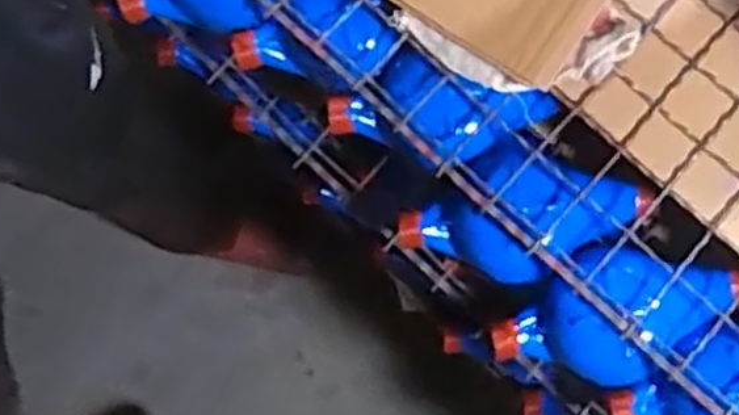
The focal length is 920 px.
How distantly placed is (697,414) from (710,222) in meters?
0.112

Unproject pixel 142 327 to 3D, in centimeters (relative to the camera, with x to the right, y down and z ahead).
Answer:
(-29.9, 15.8, 125.0)

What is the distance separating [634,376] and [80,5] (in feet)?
1.414

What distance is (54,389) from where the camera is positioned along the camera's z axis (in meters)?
1.227

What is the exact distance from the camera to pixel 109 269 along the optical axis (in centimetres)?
126.3

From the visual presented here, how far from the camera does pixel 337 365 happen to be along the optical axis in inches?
47.94

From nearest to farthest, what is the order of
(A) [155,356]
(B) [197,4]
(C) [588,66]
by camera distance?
(C) [588,66] < (B) [197,4] < (A) [155,356]

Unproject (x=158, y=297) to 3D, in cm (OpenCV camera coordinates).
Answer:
(-28.0, 11.9, 125.7)

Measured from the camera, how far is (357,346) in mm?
1218

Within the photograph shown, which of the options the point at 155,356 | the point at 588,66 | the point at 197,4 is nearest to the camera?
the point at 588,66

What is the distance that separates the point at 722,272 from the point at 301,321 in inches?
29.82

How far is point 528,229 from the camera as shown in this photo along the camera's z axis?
1.779 feet

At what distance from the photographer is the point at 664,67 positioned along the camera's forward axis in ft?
1.790

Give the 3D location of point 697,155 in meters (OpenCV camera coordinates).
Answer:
(0.195, -0.031, 0.536)

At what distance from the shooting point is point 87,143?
731 millimetres

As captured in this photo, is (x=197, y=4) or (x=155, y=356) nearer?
(x=197, y=4)

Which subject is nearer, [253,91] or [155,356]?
[253,91]

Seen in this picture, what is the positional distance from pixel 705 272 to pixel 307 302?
748 millimetres

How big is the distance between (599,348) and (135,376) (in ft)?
2.724

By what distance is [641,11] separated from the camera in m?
0.552

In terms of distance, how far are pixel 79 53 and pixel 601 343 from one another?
15.16 inches

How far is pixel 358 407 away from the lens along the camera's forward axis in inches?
47.28
